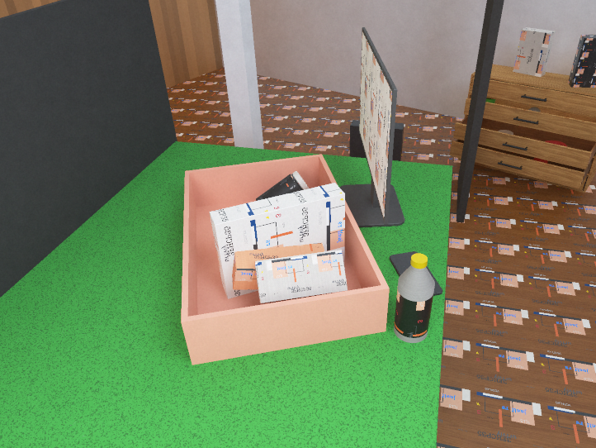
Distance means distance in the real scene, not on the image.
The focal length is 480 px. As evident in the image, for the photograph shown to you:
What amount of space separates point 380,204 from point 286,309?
15.30 inches

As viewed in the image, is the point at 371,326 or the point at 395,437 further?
the point at 371,326

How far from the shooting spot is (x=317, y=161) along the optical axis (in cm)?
142.6

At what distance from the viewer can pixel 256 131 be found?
102.38 inches

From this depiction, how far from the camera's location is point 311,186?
1469 millimetres

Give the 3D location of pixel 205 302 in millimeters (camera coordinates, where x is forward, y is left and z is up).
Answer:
(1102, 209, -178)

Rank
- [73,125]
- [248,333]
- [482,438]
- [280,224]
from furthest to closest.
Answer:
[482,438] → [73,125] → [280,224] → [248,333]

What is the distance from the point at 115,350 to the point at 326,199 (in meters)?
0.542

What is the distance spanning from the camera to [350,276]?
115.1 centimetres

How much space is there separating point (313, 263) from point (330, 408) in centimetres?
28.8

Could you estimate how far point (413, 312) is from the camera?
93.2 cm

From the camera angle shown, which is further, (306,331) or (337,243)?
(337,243)

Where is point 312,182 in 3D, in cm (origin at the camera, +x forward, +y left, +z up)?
(146.2, -4.4, 12.6)

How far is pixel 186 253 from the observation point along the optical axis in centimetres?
106.3

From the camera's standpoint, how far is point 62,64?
125.0 centimetres

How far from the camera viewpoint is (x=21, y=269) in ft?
3.943

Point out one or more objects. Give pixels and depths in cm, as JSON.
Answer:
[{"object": "box", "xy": [300, 276], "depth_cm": 100.1}, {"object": "bottle", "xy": [413, 301], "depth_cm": 91.5}, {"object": "monitor", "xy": [376, 144], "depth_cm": 120.2}]

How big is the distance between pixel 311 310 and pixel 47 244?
0.774m
